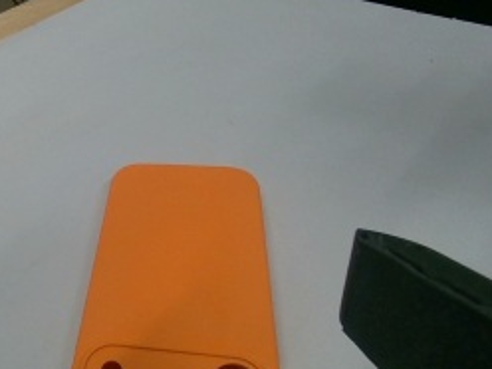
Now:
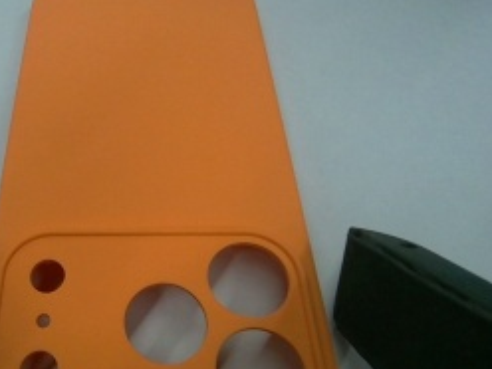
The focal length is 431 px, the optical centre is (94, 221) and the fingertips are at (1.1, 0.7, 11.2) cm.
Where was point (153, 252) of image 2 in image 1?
[178, 363]
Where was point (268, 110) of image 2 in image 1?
[261, 273]
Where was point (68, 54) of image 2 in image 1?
[133, 219]
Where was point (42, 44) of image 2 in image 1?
[117, 211]
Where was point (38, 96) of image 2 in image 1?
[112, 248]
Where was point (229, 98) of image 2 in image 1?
[236, 260]
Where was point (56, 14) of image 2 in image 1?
[127, 190]
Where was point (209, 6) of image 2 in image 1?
[228, 192]
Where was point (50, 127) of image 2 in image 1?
[119, 271]
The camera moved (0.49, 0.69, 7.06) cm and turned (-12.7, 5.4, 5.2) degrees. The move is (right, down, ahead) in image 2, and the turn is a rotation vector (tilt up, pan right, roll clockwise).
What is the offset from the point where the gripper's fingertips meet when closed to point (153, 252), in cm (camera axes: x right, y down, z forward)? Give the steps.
In image 1: (178, 363)
Lens distortion: small, but the point shifts too little to triangulate reliably
Depth by eye ≈ 10.0 cm
Right of the camera = (x − centre x) × depth / focal length = (153 − 94) × 10.0 / 431 = 1.4 cm
Down from the camera = (y − centre y) × depth / focal length = (252 − 221) × 10.0 / 431 = 0.7 cm
Offset = (right, down, depth) − fingertips = (1.4, 0.7, 10.0) − (1.1, 0.7, 11.2) = (0.3, 0.0, -1.2) cm
Would the fingertips close on that exact spot? yes
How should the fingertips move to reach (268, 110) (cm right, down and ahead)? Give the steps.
In image 1: (261, 273)
Lens distortion: small
Without the rotation = (261, 273) rotated by (12.7, -5.4, -5.2) degrees = (216, 164)
Shift in y = 164 − 110 = 54 px
Pixels from centre = 164 − 221 = -57 px
Depth = (focal length × move down − pixels from centre × move ahead) / shift = (431 × 0.69 − (-57) × 7.06) / 54 = (297.39 − (-402.42)) / 54 = 699.81 / 54 = 13.0 cm
Right of the camera = (x − centre x) × depth / focal length = (268 − 94) × 13.0 / 431 = 5.2 cm
Down from the camera = (y − centre y) × depth / focal length = (110 − 221) × 13.0 / 431 = -3.3 cm
Offset = (right, down, depth) − fingertips = (5.2, -3.3, 13.0) − (1.1, 0.7, 11.2) = (4.1, -4.0, 1.8) cm
Would the fingertips close on that exact spot? no
